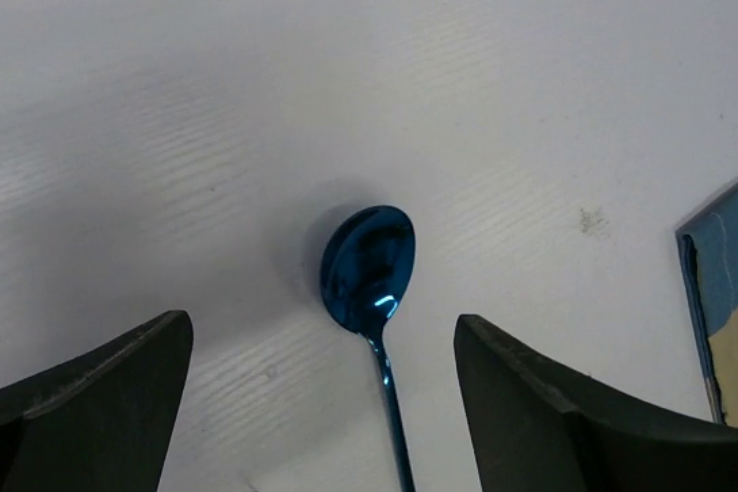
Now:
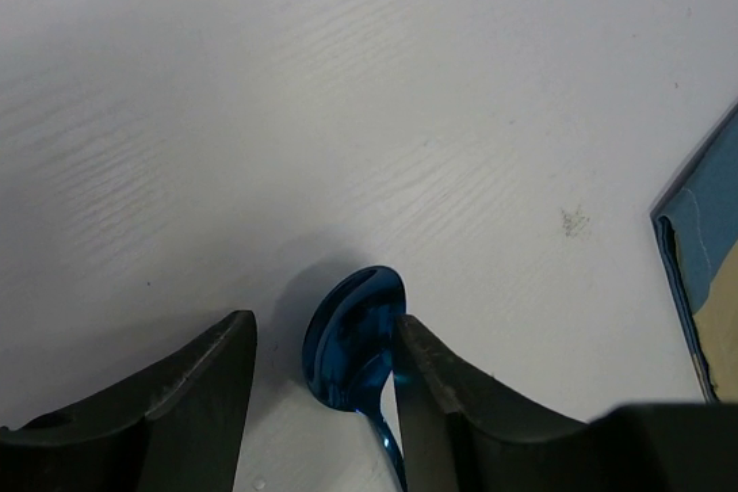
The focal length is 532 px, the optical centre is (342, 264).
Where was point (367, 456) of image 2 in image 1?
[364, 374]
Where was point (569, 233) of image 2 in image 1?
[585, 230]
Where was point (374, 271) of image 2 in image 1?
[388, 210]
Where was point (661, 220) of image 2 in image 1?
[685, 238]
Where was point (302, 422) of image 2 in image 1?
[314, 331]
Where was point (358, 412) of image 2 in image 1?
[360, 335]
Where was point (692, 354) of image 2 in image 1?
[705, 377]
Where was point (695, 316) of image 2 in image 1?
[710, 339]
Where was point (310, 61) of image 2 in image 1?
[367, 41]
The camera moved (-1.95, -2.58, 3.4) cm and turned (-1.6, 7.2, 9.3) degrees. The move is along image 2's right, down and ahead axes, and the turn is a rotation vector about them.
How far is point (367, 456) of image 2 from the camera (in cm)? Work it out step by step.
In image 1: (364, 374)
Lens distortion: small
Without the rotation = (364, 374) rotated by (1.6, -7.2, -9.3) degrees = (314, 359)
Disparity in y = 359 - 456 = -97 px
Pixels from centre = 359 - 264 = 95 px
Depth = (focal length · move down - pixels from centre · move ahead) / disparity = (532 · (-2.58) - 95 · 3.4) / (-97) = (-1372.56 - 323) / (-97) = -1695.56 / (-97) = 17.5 cm
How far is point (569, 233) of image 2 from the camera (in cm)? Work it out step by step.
In image 1: (585, 230)
Lens distortion: small
Without the rotation = (585, 230) rotated by (1.6, -7.2, -9.3) degrees = (500, 185)
Disparity in x = 500 - 569 = -69 px
Pixels from centre = 500 - 342 = 158 px
Depth = (focal length · move right - pixels from centre · move ahead) / disparity = (532 · (-1.95) - 158 · 3.4) / (-69) = (-1037.4 - 537.2) / (-69) = -1574.6 / (-69) = 22.8 cm
